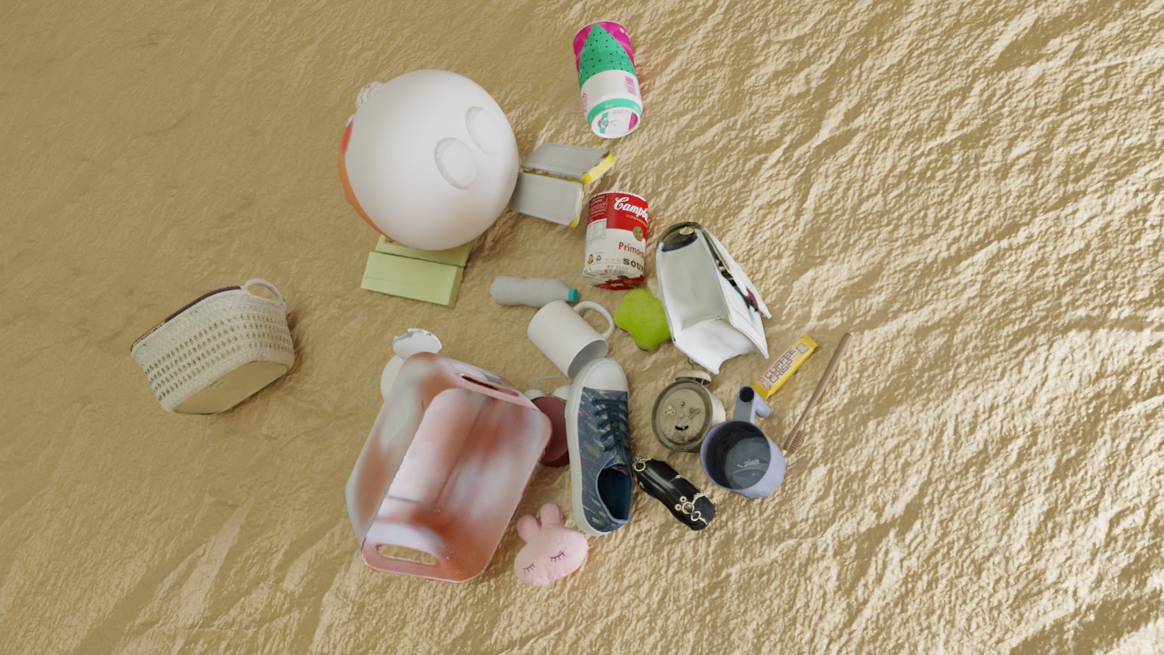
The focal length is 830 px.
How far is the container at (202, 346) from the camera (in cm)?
138.2
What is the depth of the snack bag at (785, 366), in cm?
106.3
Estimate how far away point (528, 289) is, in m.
1.214
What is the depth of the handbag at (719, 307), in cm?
103.4
